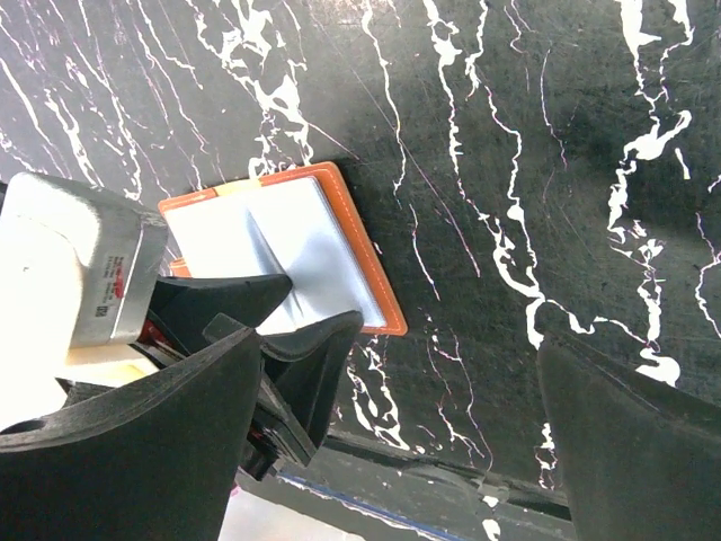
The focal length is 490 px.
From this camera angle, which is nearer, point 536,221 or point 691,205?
point 691,205

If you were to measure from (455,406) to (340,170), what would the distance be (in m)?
0.152

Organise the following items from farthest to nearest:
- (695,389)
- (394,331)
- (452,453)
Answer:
(452,453)
(394,331)
(695,389)

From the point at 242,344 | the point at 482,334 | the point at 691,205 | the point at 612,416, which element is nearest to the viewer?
the point at 612,416

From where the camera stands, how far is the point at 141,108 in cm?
31.1

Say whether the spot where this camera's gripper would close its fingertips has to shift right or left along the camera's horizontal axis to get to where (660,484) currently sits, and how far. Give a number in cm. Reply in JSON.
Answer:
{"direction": "right", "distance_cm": 3.6}

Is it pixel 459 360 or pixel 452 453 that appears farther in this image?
pixel 452 453

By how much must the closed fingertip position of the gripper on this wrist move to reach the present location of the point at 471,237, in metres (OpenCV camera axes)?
(0.039, -0.036, 0.070)

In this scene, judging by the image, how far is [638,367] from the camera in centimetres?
20.2

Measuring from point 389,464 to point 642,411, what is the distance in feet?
1.034

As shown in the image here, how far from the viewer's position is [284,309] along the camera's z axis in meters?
0.315

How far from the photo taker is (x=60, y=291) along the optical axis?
5.48 inches

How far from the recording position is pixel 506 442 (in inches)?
10.86

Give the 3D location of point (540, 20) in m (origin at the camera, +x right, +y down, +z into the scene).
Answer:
(0.060, -0.084, 0.159)

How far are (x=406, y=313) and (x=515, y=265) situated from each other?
0.249 feet

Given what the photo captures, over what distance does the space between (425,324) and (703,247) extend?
13.8cm

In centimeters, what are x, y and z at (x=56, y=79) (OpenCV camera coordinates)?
(-20.4, -12.9, 34.8)

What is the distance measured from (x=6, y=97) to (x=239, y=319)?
0.965 ft

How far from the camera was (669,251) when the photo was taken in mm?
171

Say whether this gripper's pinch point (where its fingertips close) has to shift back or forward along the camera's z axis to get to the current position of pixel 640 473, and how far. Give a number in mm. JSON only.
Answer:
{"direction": "back", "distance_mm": 69}

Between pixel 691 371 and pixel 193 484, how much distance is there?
190mm

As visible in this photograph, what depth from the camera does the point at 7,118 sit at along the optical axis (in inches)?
16.65

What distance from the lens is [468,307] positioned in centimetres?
24.0

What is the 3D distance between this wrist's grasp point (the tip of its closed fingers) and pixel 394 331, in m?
0.131

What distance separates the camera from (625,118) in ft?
0.517

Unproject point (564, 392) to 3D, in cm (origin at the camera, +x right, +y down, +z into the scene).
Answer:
(5.2, 3.1, 11.9)

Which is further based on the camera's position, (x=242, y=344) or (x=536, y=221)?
(x=536, y=221)
